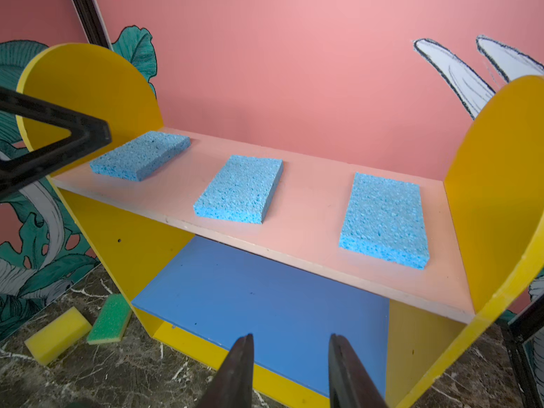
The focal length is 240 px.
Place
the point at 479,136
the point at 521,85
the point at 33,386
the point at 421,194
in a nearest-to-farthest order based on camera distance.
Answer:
1. the point at 521,85
2. the point at 479,136
3. the point at 421,194
4. the point at 33,386

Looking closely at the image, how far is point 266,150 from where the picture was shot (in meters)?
0.39

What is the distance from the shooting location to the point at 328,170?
1.106 feet

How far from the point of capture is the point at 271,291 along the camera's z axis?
492mm

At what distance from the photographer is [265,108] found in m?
0.60

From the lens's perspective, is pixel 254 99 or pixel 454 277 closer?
pixel 454 277

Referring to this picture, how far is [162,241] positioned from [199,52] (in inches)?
17.01

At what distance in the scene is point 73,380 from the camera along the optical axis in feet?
1.69

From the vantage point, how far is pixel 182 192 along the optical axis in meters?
0.30

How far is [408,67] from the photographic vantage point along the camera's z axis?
43.3 cm

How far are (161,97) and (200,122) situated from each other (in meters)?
0.14

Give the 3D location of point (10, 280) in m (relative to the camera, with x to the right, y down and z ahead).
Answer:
(-0.648, 0.180, 0.628)

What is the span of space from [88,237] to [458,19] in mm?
680

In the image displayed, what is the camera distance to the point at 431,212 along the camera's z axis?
259 millimetres

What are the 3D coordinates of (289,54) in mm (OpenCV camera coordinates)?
(39, -299, 515)

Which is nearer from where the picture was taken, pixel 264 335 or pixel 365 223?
pixel 365 223

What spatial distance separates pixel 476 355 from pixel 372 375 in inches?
13.49

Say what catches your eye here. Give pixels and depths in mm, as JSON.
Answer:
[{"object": "yellow-sided three-tier shelf", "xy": [501, 178], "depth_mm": 175}]
